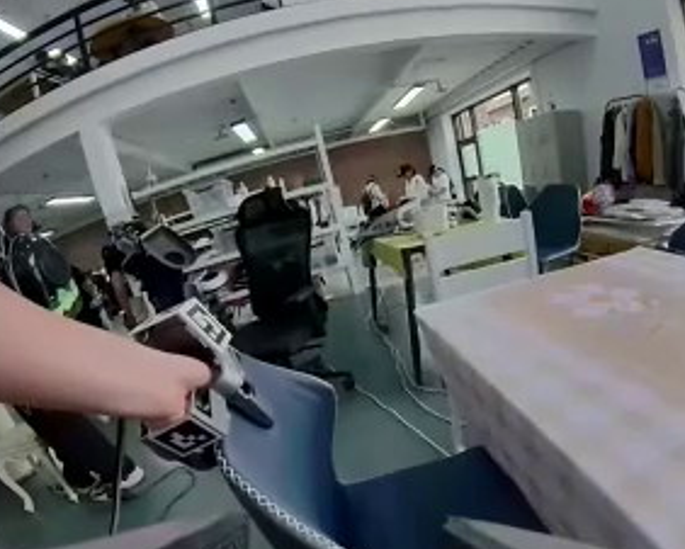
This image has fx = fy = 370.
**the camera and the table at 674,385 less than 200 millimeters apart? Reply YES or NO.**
NO

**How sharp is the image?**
Fairly soft and blurry

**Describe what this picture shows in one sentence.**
In a busy indoor workspace with a mezzanine, an arm reaches in from the left holding a device with black-and-white markers by a blue chair, next to a table with a patterned cover, with shelves and people in the background.

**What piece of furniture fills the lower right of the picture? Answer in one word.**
Table

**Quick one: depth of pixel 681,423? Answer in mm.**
Roughly 281 millimeters

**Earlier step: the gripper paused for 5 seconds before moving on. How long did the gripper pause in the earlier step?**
5 seconds

